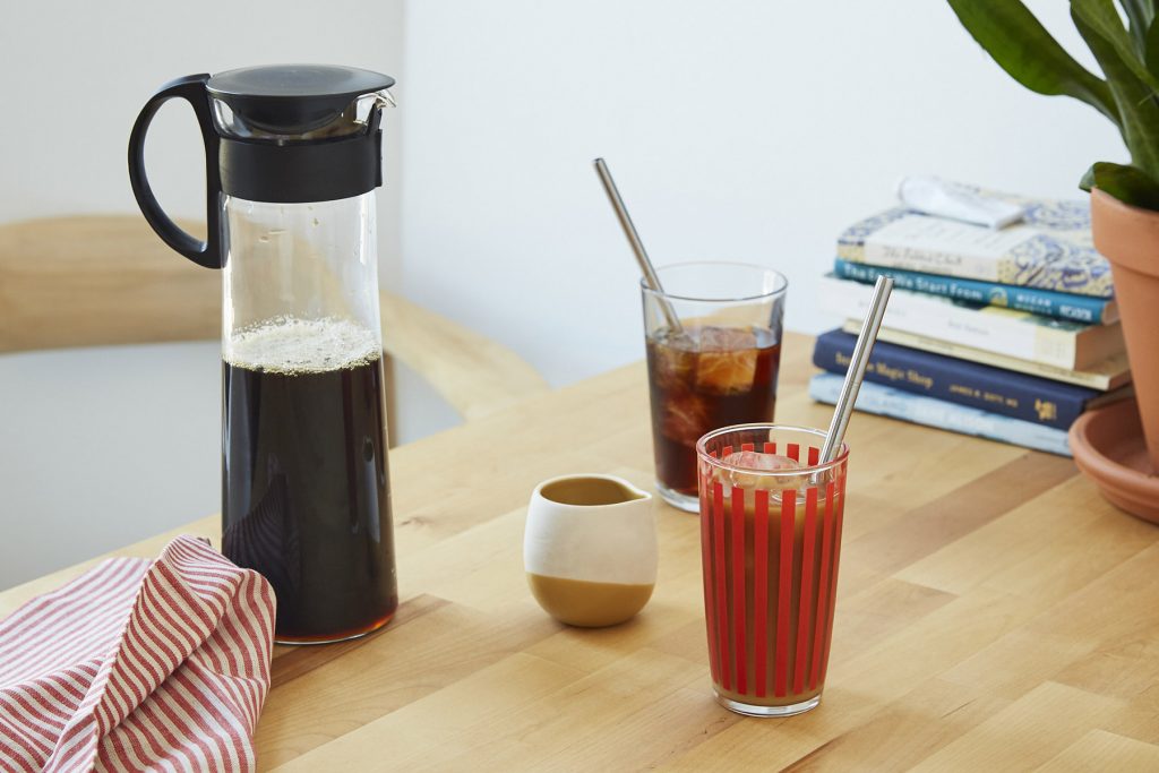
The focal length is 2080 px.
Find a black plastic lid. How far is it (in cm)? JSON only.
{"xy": [293, 93], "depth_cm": 100.1}
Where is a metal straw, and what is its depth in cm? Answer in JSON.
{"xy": [856, 369], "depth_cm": 99.8}
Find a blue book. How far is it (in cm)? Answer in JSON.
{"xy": [963, 383], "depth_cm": 140.4}
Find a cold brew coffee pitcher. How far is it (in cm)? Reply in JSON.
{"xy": [295, 334], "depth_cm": 105.9}
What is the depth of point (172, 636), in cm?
103.3
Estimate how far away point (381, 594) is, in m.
1.108
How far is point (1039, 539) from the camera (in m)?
1.239
